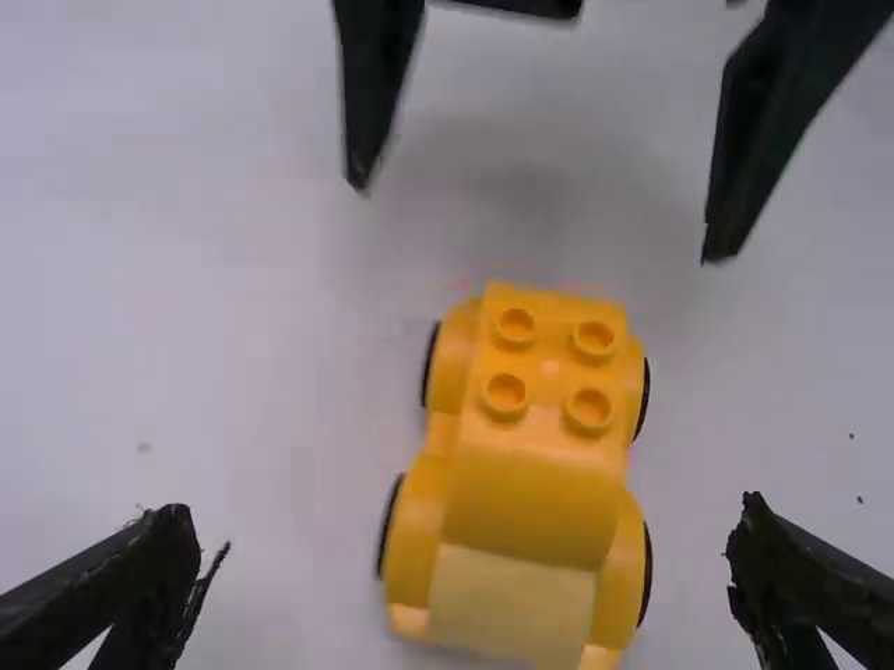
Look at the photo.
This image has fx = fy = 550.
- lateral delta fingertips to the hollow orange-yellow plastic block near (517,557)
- 1.2cm right
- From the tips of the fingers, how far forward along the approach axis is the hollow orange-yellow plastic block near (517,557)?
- about 1.1cm
